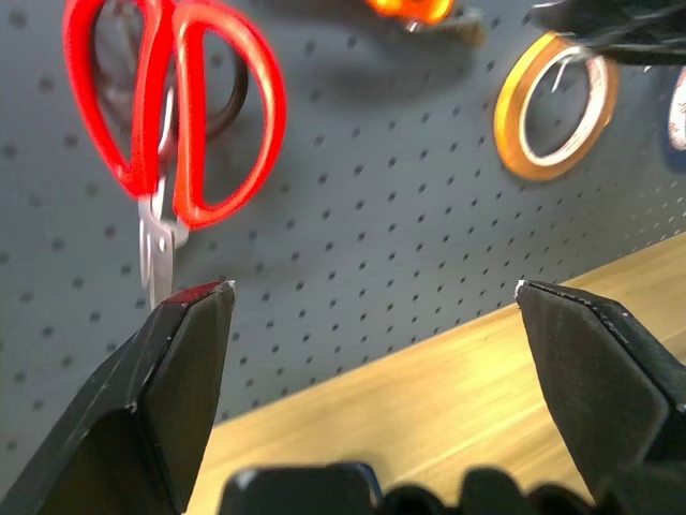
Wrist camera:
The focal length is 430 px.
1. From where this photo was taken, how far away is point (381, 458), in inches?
11.5 in
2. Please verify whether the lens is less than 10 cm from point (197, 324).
yep
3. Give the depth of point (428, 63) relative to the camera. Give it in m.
0.247 m
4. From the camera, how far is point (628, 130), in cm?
35.3 cm
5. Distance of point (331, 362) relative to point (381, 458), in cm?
8.3 cm
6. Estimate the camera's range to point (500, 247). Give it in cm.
36.0 cm
